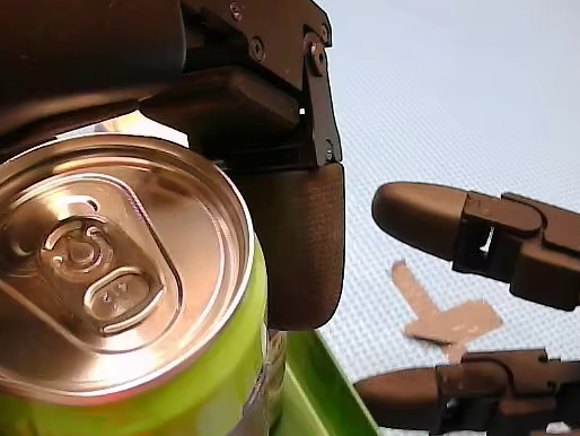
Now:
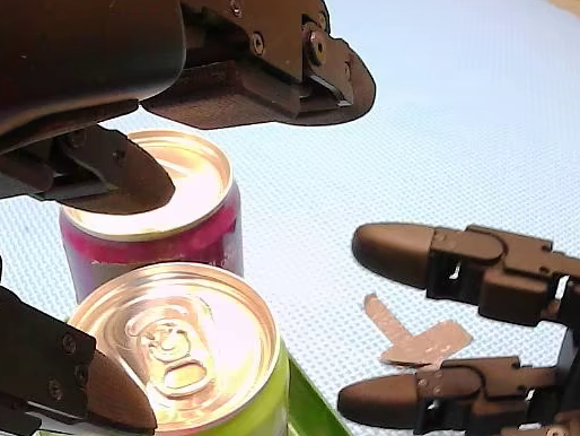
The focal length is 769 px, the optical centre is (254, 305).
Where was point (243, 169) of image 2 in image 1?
hidden
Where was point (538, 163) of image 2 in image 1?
out of view
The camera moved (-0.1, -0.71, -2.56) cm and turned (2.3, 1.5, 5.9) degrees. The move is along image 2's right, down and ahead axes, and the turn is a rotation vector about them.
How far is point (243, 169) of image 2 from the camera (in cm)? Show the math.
In image 1: hidden, so can't triangulate
Depth by eye: about 47.8 cm
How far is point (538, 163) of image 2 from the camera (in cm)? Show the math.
In image 1: out of view, so can't triangulate
Depth by eye: about 48.2 cm
